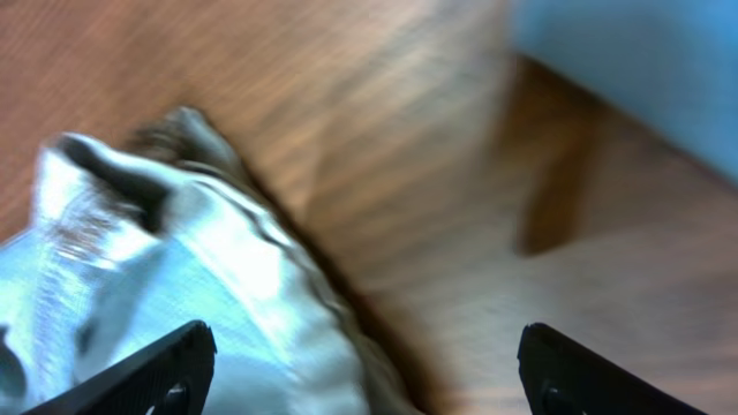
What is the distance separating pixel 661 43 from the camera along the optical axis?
0.267ft

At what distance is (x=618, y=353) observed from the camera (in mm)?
114

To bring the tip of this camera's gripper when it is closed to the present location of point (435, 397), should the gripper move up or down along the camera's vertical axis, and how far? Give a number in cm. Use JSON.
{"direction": "down", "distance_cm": 4.0}

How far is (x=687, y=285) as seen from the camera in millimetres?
101

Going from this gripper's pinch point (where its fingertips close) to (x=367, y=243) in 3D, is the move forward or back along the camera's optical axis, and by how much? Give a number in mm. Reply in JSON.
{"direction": "forward", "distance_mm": 33}

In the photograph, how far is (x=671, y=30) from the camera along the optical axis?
8.0cm

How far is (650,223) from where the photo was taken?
0.320ft

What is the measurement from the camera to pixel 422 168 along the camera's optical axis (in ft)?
0.367

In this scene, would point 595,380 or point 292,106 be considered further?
point 292,106

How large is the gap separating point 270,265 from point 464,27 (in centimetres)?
9.5

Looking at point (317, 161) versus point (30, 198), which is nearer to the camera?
point (317, 161)

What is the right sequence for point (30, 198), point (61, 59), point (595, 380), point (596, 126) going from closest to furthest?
point (595, 380) < point (596, 126) < point (61, 59) < point (30, 198)

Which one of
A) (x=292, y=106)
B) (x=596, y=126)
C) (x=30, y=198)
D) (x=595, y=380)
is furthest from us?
(x=30, y=198)

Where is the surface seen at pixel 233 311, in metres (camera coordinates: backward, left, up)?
(-0.151, 0.053, -0.043)

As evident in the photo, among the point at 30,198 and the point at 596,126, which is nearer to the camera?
the point at 596,126

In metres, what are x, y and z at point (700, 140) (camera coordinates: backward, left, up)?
(-0.087, -0.079, 0.015)

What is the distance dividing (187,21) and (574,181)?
125mm

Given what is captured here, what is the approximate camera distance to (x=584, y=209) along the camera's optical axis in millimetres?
102

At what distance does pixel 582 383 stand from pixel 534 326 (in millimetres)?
21

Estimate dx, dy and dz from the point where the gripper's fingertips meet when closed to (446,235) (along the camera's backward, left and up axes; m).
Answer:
(-0.023, -0.026, 0.025)

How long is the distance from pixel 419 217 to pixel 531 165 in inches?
1.41

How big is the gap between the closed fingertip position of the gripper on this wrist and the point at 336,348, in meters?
0.042

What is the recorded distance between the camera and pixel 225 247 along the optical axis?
13.0 cm

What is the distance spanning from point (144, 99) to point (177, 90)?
0.052ft

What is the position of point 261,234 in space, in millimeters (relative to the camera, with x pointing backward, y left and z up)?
(-129, 36, -10)

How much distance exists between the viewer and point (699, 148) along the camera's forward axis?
8.8cm

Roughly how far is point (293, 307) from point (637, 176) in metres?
0.111
